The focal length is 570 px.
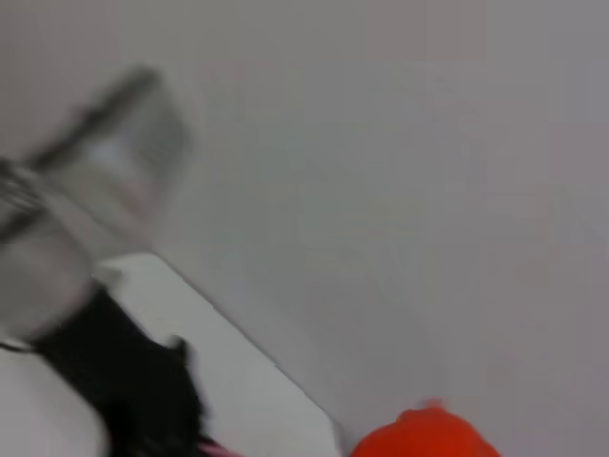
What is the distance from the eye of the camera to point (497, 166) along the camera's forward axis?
363 mm
